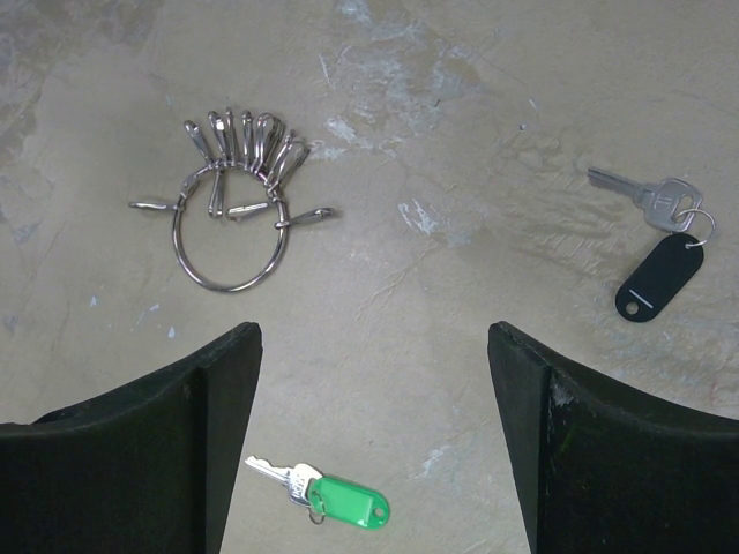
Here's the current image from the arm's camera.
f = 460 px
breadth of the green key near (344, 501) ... 0.9 inches
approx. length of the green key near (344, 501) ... 2.0 inches
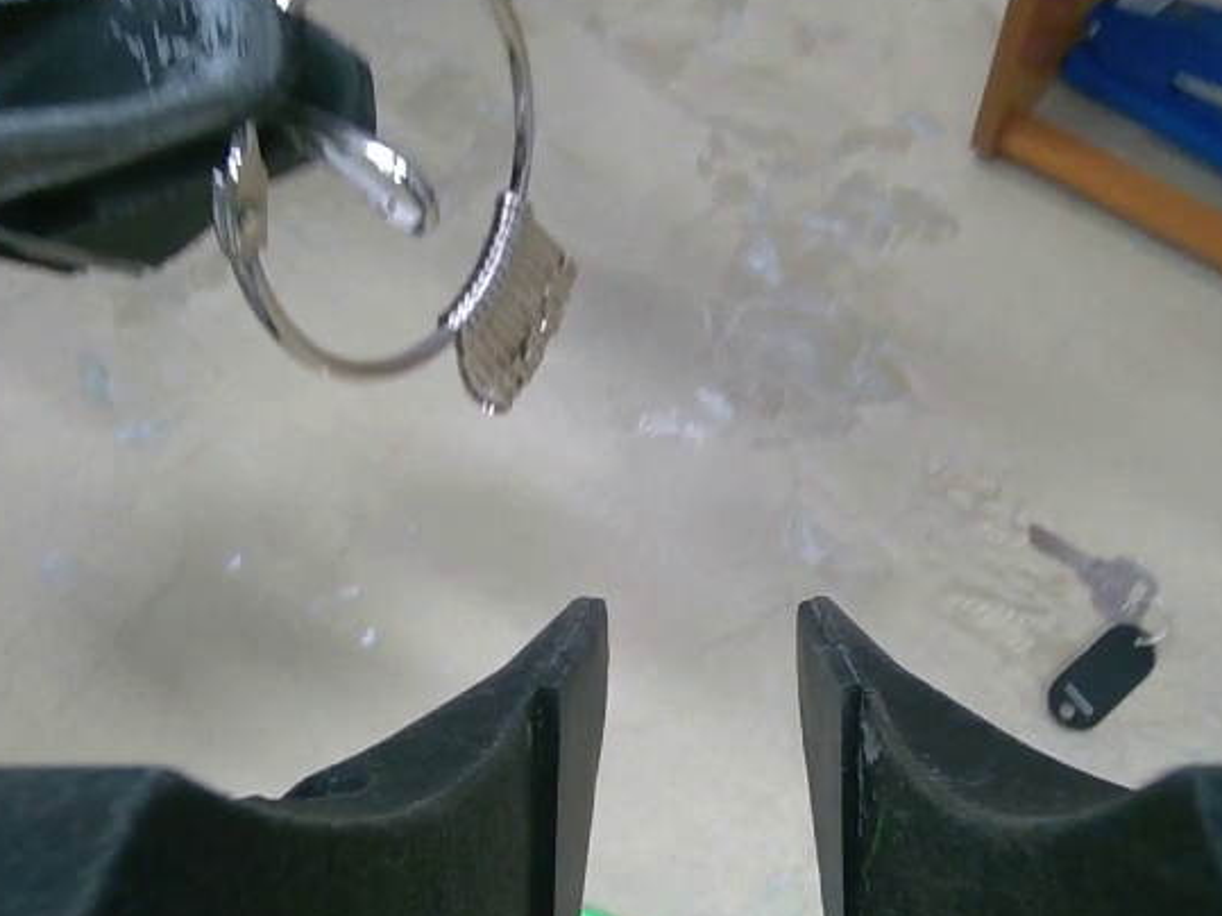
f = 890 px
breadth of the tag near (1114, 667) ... 0.8 inches
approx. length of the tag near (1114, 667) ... 1.9 inches
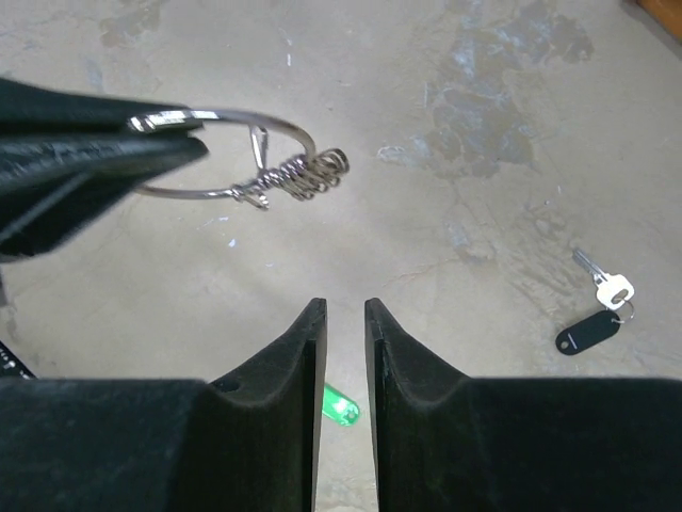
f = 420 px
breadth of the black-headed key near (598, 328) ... 0.8 inches
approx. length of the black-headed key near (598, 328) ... 1.9 inches
